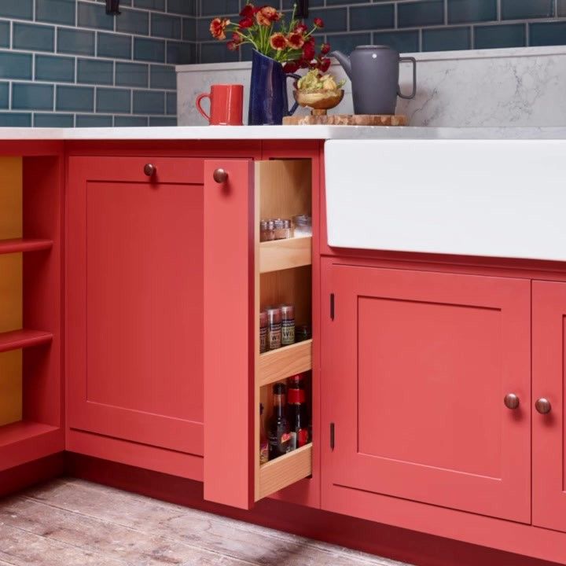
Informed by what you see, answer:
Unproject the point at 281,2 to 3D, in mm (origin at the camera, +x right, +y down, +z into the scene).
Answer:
(-4, -930, 3256)

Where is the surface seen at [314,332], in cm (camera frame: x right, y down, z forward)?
(7, 12, 232)

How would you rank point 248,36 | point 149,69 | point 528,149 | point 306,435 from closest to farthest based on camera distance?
point 528,149
point 306,435
point 248,36
point 149,69

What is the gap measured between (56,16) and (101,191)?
0.72 m

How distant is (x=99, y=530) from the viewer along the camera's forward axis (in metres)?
2.47

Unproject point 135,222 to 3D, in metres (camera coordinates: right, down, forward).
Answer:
(-0.39, -0.16, 2.61)

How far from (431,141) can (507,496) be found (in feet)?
2.48

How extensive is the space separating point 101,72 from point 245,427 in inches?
63.1

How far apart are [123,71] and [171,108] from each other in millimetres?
256

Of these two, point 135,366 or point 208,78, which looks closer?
point 135,366

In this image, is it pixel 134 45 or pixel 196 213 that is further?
pixel 134 45

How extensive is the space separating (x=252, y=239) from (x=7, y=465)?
3.51 ft

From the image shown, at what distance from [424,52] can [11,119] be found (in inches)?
49.5

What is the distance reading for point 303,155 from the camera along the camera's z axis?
90.1 inches

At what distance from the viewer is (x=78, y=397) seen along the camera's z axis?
2771mm

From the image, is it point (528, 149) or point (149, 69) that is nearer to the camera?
point (528, 149)

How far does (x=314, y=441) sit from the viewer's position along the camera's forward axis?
2332 millimetres

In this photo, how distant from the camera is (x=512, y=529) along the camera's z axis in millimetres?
2053

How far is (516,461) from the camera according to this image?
6.70ft

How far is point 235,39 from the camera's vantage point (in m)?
2.96

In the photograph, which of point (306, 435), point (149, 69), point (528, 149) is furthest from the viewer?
point (149, 69)

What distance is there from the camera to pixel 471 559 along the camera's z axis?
7.14 ft

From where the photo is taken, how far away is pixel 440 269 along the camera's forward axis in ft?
6.93
